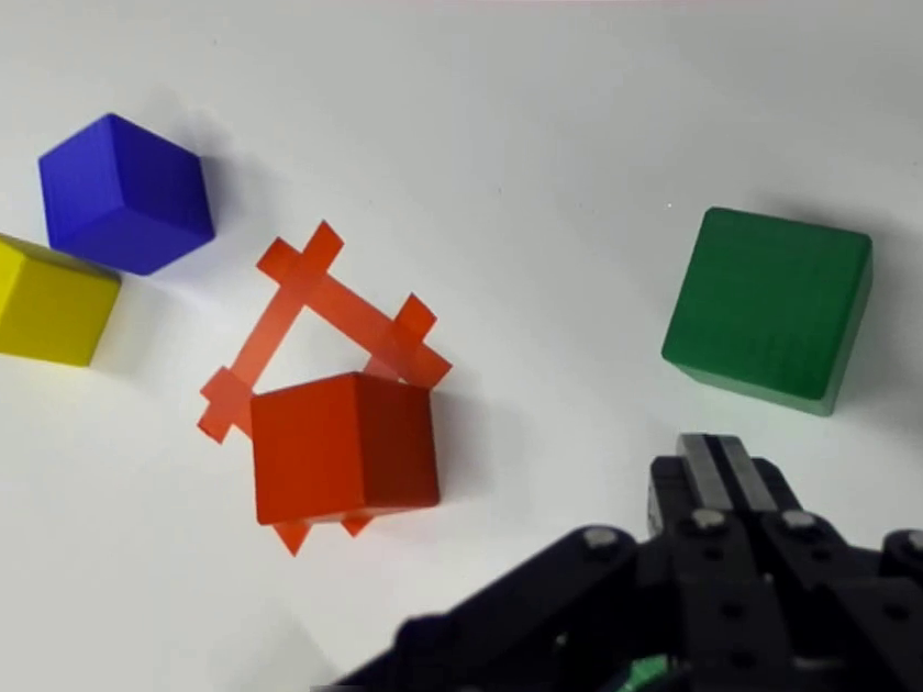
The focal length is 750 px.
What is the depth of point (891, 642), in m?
0.089
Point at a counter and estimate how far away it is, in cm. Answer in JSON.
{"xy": [531, 130], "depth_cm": 31.4}
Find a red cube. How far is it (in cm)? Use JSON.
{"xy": [343, 449], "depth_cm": 26.7}
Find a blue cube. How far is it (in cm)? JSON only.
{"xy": [123, 197], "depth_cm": 32.9}
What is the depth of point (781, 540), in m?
0.120
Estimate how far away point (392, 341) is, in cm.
32.6
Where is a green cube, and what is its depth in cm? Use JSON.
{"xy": [755, 308], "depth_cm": 21.9}
